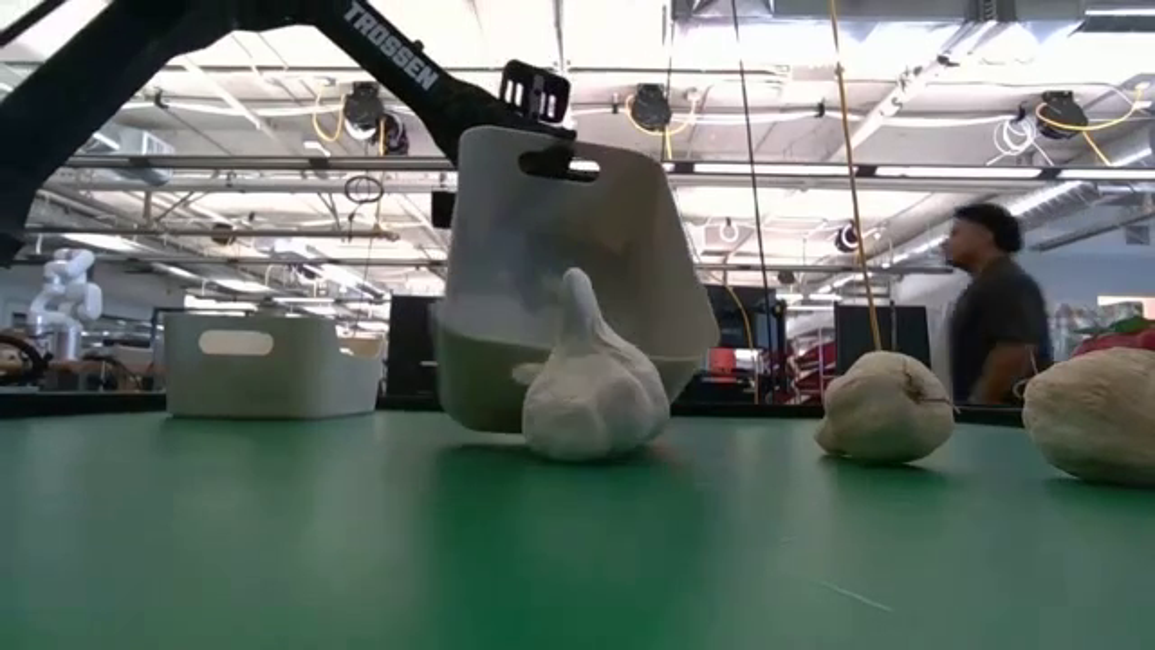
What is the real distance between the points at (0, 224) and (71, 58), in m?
0.126
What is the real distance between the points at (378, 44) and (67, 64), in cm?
21.8
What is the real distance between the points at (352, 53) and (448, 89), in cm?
8.8
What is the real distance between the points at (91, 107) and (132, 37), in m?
0.060
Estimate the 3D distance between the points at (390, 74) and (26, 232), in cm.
29.4
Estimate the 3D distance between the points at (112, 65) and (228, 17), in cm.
10.6
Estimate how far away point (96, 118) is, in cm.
43.8
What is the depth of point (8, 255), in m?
0.423
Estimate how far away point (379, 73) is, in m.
0.528
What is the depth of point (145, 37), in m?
0.435
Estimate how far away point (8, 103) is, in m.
0.397
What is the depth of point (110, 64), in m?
0.424
